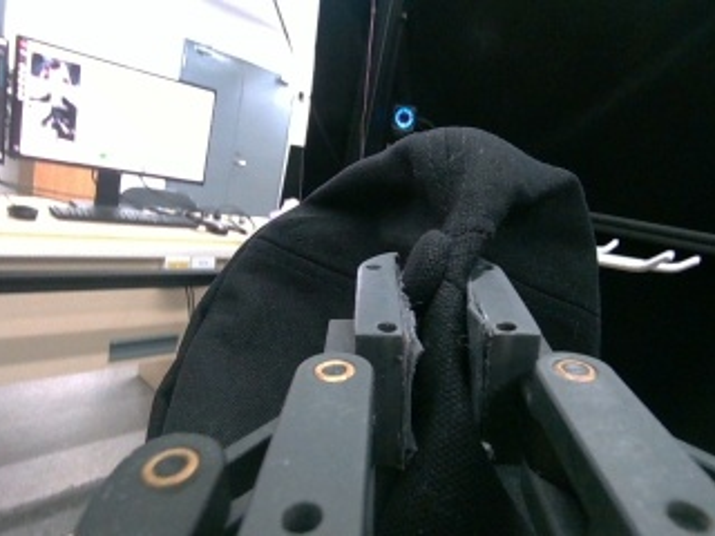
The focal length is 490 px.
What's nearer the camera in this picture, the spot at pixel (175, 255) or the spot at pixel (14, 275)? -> the spot at pixel (14, 275)
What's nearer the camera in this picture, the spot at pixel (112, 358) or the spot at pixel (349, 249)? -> the spot at pixel (349, 249)
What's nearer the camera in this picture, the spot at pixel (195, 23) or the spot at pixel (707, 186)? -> the spot at pixel (707, 186)
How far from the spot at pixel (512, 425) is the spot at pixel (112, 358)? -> 157.6 centimeters
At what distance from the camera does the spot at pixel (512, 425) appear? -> 8.6 centimeters
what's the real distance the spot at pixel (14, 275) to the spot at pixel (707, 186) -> 139.2 centimeters
